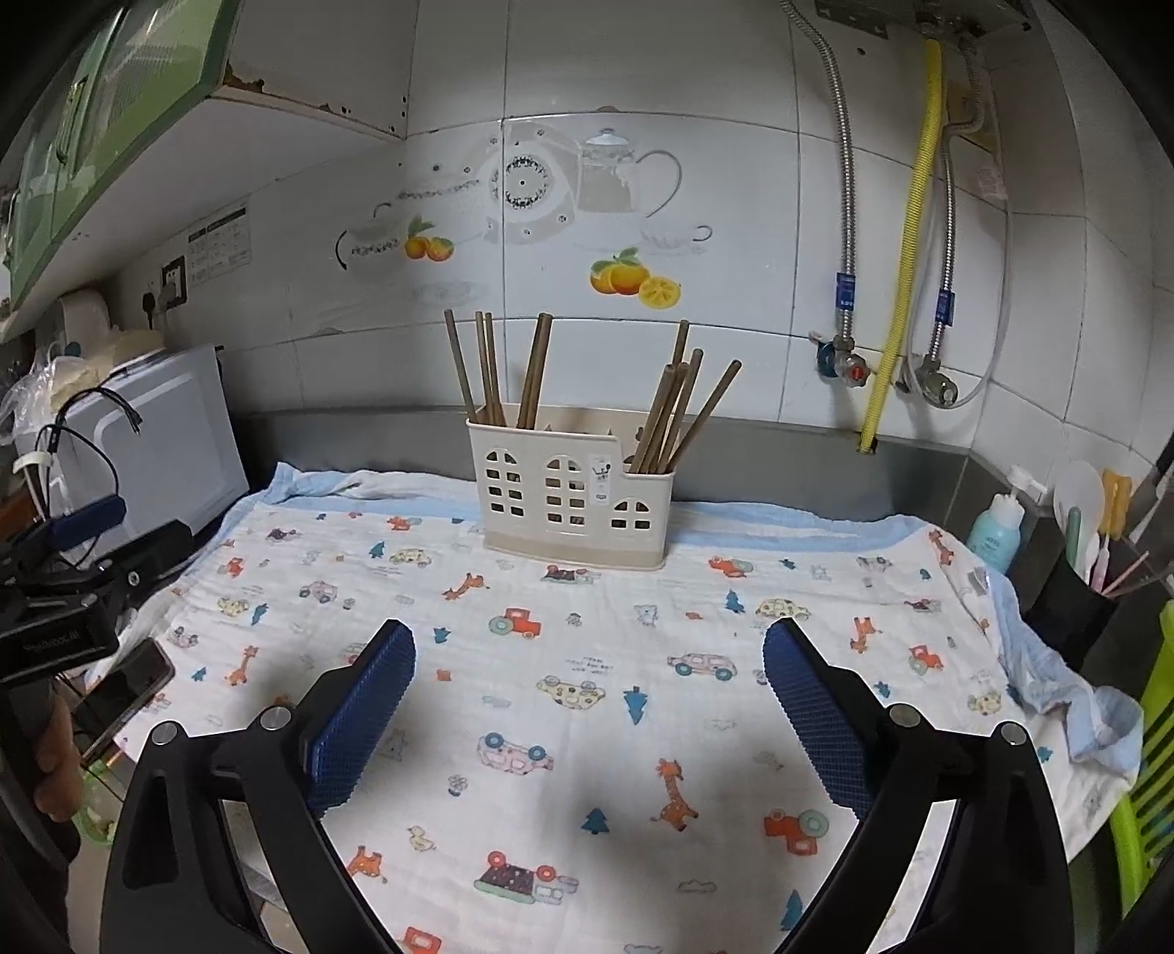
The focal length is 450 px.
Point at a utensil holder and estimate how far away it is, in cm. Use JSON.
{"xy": [560, 498], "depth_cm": 42.4}
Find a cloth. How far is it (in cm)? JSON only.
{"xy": [588, 770], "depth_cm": 26.1}
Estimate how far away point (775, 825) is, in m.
0.213
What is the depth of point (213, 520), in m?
0.498
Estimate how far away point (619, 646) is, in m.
0.360
